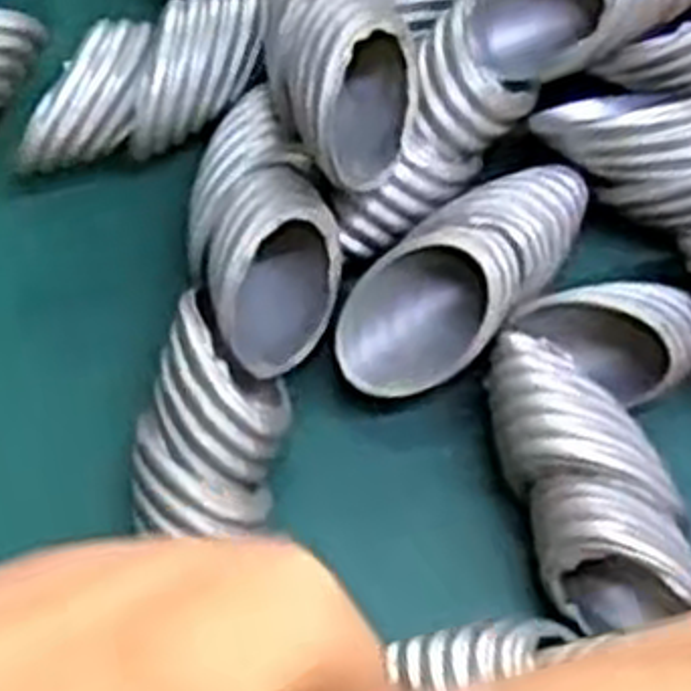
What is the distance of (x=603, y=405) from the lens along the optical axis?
0.280m

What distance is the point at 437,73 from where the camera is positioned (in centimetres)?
29.4

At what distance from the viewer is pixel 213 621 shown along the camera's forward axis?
159 millimetres

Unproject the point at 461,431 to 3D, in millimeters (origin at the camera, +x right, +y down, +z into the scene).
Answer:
(22, 17, 295)

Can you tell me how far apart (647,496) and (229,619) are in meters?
0.132

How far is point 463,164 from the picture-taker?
300 mm

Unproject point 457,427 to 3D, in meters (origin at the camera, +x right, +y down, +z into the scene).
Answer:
(0.022, 0.016, 0.295)

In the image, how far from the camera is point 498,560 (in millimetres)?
291

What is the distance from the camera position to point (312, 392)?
29.1 centimetres

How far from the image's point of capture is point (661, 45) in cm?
30.4

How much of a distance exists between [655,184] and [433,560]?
0.283 ft

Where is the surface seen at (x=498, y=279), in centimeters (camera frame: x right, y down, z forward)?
(2.8, -1.2, 28.4)

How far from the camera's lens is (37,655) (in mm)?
156

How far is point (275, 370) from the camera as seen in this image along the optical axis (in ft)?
0.923

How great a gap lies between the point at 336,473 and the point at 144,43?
95mm
